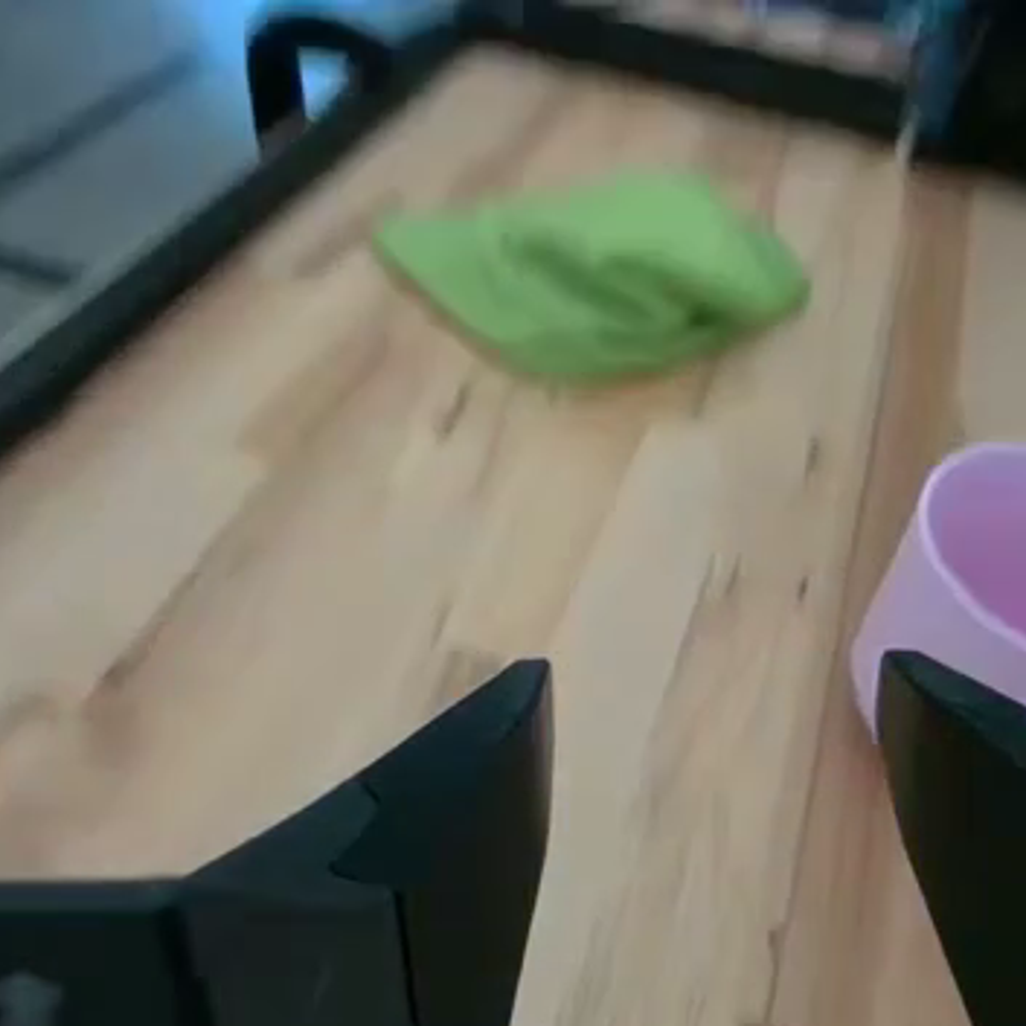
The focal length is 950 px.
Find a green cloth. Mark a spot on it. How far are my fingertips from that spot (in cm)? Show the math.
Where the fingertips would meet: pixel (713, 697), depth ≈ 11.0 cm
Green cloth: pixel (606, 277), depth ≈ 41.0 cm
Forward = object depth − fingertip depth = 41.0 − 11.0 = 30.0 cm
Right of the fingertips ≈ -1.9 cm
Down from the fingertips ≈ -13.0 cm
Distance = √(forward² + right² + down²) = √(30.0² + (-1.9)² + (-13.0)²) = 32.8 cm
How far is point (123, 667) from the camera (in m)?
0.309
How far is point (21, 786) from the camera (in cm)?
28.0
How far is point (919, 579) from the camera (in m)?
0.265
